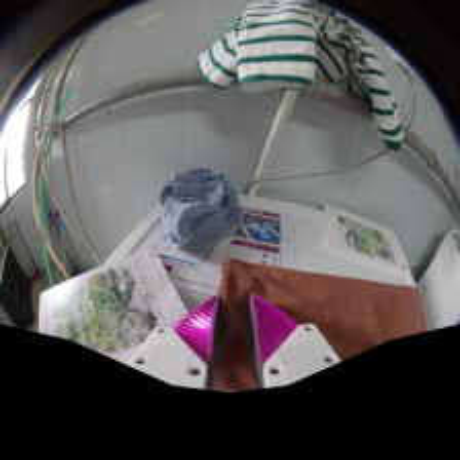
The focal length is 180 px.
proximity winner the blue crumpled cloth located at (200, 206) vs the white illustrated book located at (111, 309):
The white illustrated book
